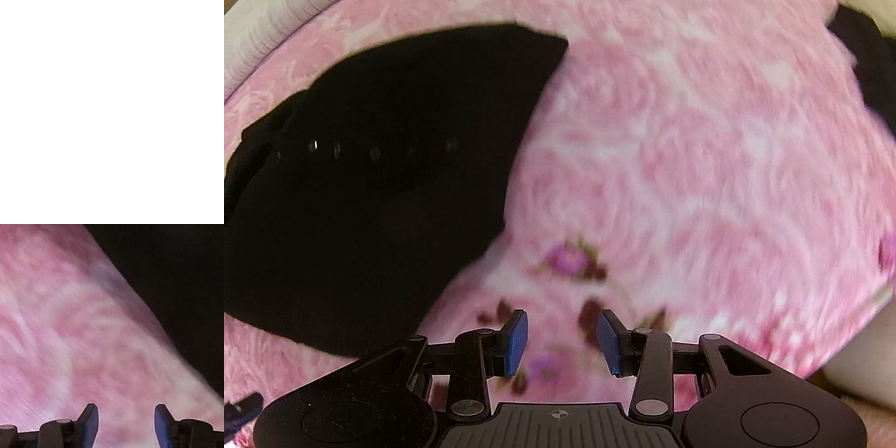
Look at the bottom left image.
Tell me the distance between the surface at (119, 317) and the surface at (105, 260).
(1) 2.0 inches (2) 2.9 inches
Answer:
1
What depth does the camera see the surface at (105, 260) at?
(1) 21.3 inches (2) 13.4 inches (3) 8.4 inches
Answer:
3
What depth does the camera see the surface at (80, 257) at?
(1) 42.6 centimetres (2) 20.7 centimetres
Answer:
2
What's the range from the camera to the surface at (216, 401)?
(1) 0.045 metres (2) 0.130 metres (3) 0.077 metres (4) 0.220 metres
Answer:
4
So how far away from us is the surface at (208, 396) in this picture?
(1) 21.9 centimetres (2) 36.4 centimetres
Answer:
1
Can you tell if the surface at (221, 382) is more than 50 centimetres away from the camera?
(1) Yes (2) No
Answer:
2
